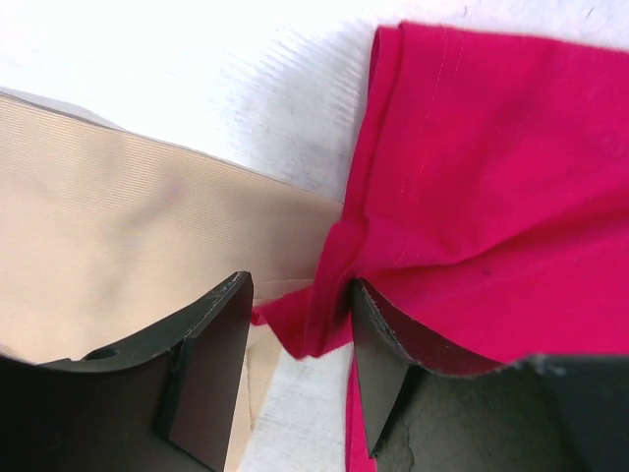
Is the gap between the camera and the crimson shirt near x=491, y=157 smaller than 8 centimetres? Return a boolean.
Answer:
False
Need depth of the spot at x=206, y=323 from the camera. No need to be exact. Spell it out.
Answer:
Nine centimetres
Estimate how far from the lens the spot at x=259, y=436 is. No need to be exact. Spell it out.
Answer:
Twenty-two centimetres
How far off is the spot at x=231, y=405 from whoever took this picture? No need to be exact. Spell it out.
Answer:
Twelve centimetres
Quick one: depth of the spot at x=452, y=286? No need to be exact. Spell it out.
Answer:
Seventeen centimetres
How far into the scene is the spot at x=170, y=209, counting from the camera? No need to be exact. Spell it out.
Answer:
Seventeen centimetres
what depth is the spot at x=42, y=82 at
No need to be exact. Spell it out.
Answer:
Fifteen centimetres
how far away is the spot at x=407, y=233 from the camera in this shot
No need to be exact. Spell it out.
Answer:
Sixteen centimetres
